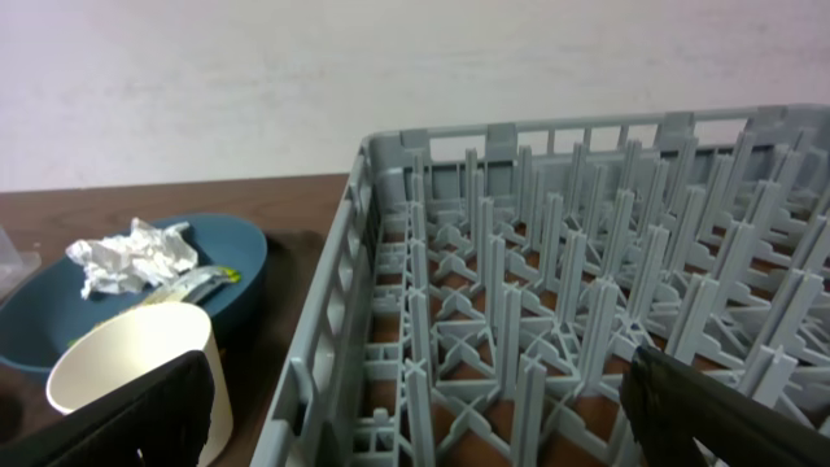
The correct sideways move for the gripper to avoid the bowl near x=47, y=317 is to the right.
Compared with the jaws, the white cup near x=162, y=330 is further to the left in the image.
